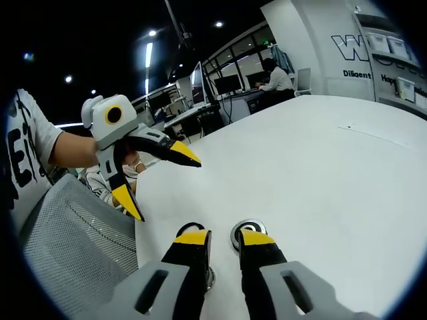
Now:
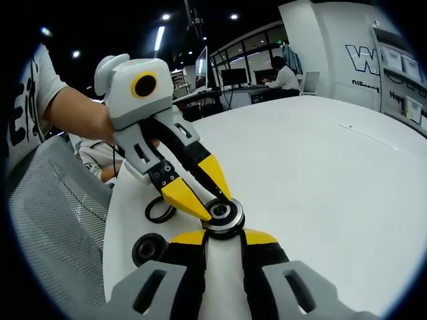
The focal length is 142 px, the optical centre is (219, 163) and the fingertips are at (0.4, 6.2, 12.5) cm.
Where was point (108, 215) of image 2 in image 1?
[137, 243]
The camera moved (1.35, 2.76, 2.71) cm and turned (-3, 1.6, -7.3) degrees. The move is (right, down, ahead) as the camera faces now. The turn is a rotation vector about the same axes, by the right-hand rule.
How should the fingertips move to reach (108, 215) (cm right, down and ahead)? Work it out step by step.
Match in image 1: (137, 243)
Lens distortion: too large to triangulate
Depth by eye: about 17.0 cm
Right of the camera: about -18.6 cm
Down from the camera: about 8.7 cm
Offset = (right, down, depth) - fingertips = (-18.6, 8.7, 17.0) - (0.4, 6.2, 12.5) = (-19.0, 2.5, 4.5) cm
Between the fingers? no
